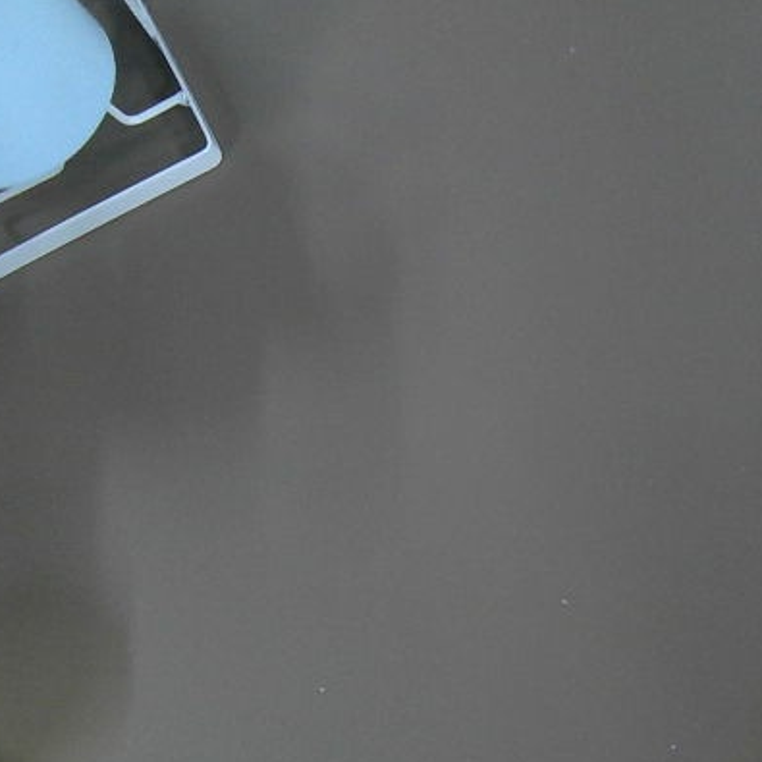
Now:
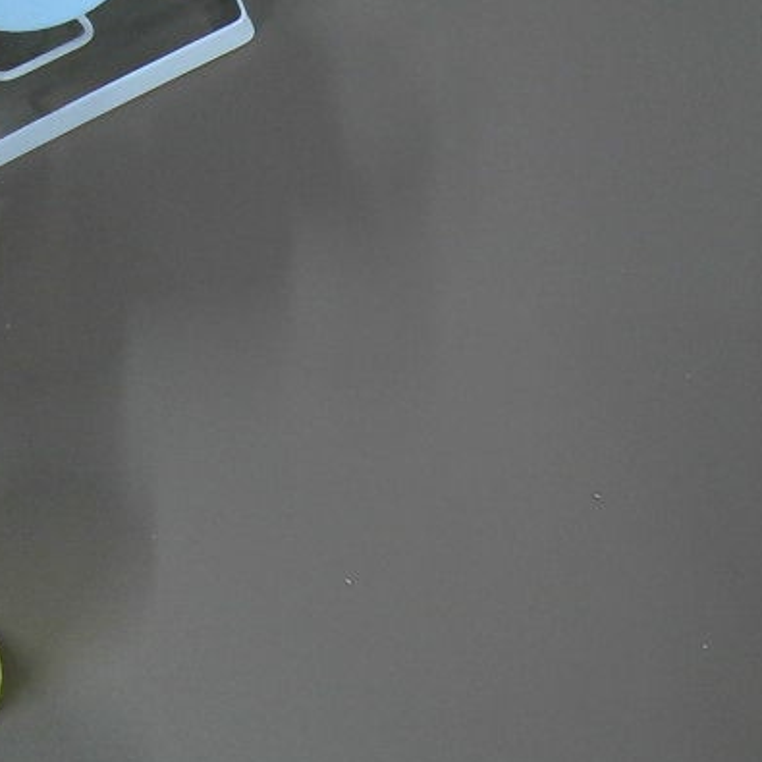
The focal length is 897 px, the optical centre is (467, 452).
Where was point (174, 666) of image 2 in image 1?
out of view
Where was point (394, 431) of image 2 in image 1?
[365, 542]
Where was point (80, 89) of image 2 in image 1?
[54, 215]
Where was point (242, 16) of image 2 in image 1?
[209, 144]
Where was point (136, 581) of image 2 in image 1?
[115, 695]
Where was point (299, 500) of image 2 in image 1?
[274, 612]
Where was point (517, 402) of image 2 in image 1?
[485, 511]
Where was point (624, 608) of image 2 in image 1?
[593, 713]
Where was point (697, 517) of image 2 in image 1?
[662, 621]
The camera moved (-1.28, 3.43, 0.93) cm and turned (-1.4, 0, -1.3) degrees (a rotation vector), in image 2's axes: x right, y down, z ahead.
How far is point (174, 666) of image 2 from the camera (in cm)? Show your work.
Same point in image 1: out of view, so can't triangulate
Estimated depth: about 34.5 cm
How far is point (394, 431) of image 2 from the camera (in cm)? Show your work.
Same point in image 1: (365, 542)
Lens distortion: small
With the camera's turn undone = (365, 542) rotated by (1.4, 0, 1.3) degrees = (363, 518)
Shift in y = 518 - 431 = 87 px
Pixels from centre = 518 - 452 = 66 px
Depth = (focal length * move down - pixels from centre * move ahead) / shift = (897 * 3.43 - 66 * 0.93) / 87 = (3076.71 - 61.38) / 87 = 3015.33 / 87 = 34.7 cm
